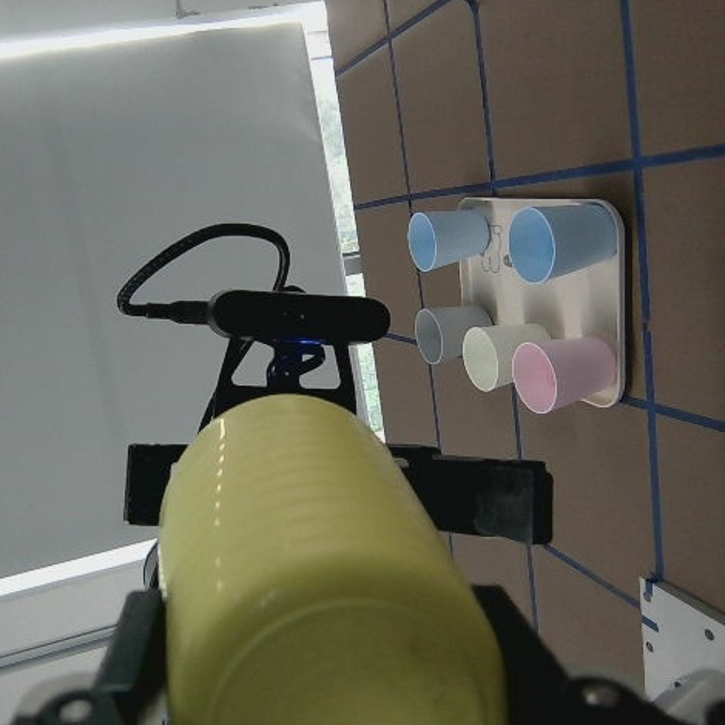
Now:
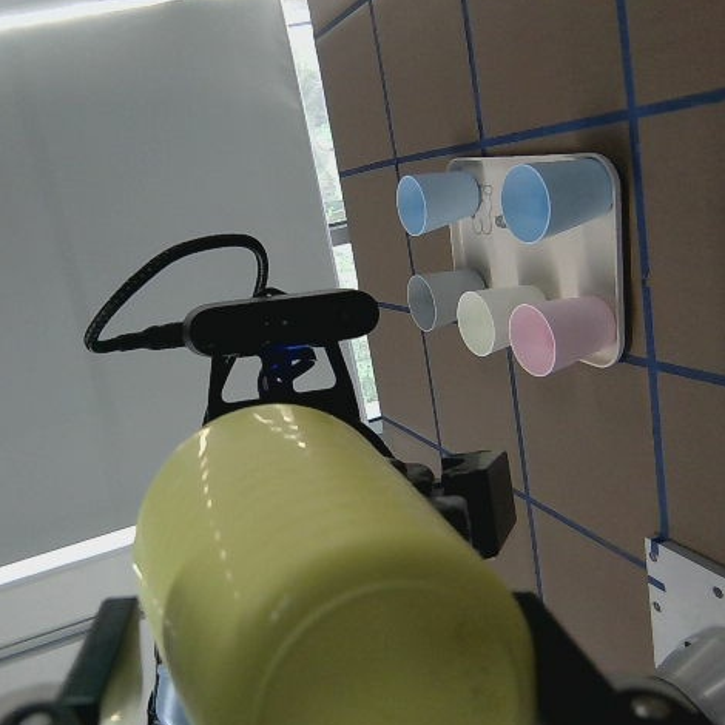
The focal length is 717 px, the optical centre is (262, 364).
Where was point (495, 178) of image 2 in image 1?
[504, 218]
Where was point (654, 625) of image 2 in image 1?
[646, 664]
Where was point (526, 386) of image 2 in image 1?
[528, 423]
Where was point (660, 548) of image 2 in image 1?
[655, 588]
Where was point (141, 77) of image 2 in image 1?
[165, 103]
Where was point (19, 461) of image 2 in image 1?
[25, 474]
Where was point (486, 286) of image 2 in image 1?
[492, 322]
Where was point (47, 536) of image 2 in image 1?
[49, 550]
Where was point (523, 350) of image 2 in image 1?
[525, 387]
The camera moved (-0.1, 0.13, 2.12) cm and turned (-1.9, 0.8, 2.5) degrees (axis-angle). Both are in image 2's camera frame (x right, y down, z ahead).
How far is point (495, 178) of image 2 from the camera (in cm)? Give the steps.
Match in image 1: (504, 218)
Lens distortion: small
Corrected for the turn = (504, 218) rotated by (1.9, -0.8, -2.5) degrees = (488, 184)
Parallax in x = 488 - 495 = -7 px, too small to triangulate
Estimated depth ≈ 86.1 cm
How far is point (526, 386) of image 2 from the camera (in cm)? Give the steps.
Match in image 1: (528, 423)
Lens distortion: small
Corrected for the turn = (528, 423) rotated by (1.9, -0.8, -2.5) degrees = (518, 388)
Parallax in x = 518 - 526 = -8 px, too small to triangulate
Estimated depth ≈ 91.6 cm
